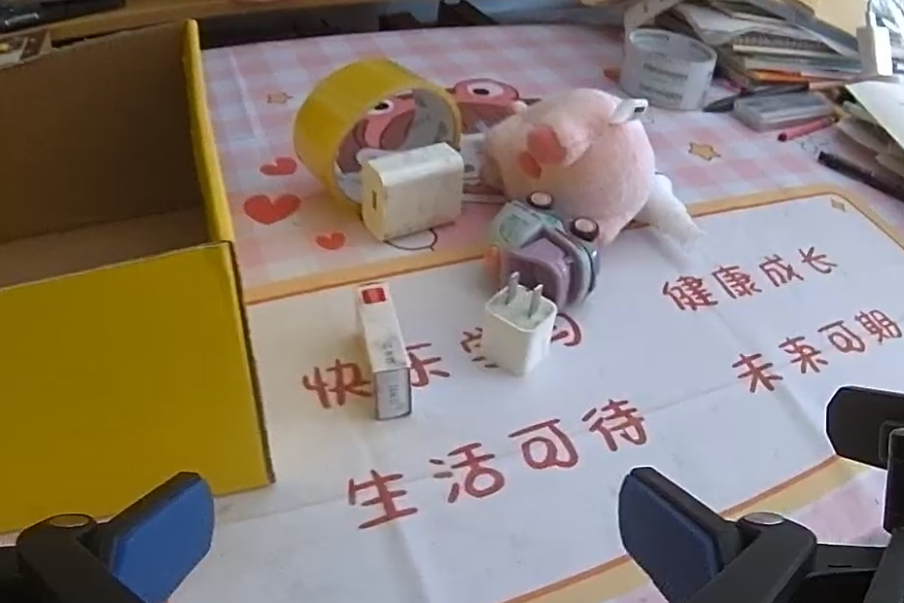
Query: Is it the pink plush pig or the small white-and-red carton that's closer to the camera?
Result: The small white-and-red carton, it seems.
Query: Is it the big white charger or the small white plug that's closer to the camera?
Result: The small white plug, it seems.
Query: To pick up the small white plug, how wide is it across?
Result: Close to 33 millimeters.
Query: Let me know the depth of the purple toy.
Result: 343 millimeters, roughly.
